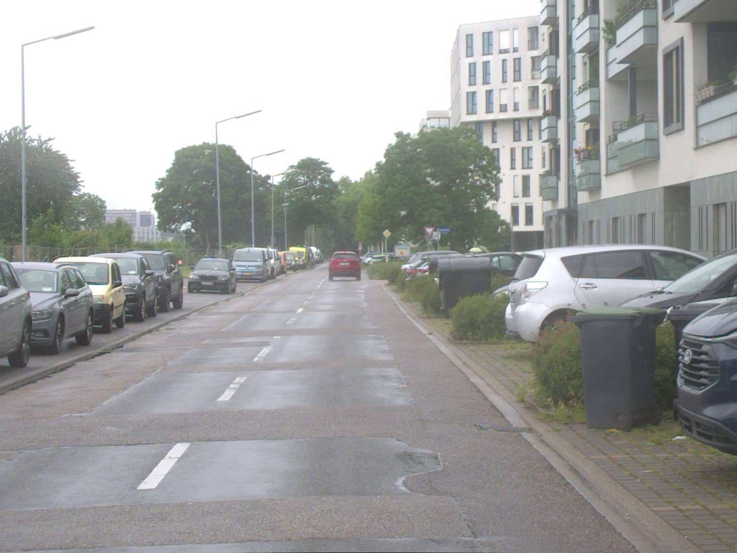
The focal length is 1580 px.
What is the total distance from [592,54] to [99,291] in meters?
41.7

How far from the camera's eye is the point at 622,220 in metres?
59.1

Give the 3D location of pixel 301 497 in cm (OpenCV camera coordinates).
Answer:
(-42, 139, 1000)

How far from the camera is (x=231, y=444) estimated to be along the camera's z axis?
13.1 m

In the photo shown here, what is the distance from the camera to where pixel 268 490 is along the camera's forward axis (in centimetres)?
1041

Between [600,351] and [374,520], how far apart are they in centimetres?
511

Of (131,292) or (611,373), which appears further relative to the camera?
(131,292)

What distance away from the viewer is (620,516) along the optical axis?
388 inches

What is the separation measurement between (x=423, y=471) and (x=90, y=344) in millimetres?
19062

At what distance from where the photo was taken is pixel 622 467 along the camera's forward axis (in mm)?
11739

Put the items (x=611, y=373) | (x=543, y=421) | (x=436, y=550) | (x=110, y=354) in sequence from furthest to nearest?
(x=110, y=354) > (x=543, y=421) > (x=611, y=373) > (x=436, y=550)

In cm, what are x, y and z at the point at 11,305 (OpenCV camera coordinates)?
(-477, 39, 2109)

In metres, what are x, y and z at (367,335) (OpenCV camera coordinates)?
(-0.01, 1.15, 30.95)

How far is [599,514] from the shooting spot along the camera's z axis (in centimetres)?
981

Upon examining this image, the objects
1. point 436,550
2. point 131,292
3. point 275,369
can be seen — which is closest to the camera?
point 436,550

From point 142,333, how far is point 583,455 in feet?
70.6

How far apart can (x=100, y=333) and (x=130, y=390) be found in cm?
922

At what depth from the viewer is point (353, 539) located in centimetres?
849

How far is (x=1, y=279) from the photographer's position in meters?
20.9

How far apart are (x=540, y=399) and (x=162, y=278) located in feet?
76.5

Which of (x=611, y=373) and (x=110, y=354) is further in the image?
(x=110, y=354)

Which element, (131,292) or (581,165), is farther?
(581,165)

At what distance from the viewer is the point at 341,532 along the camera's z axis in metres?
8.78
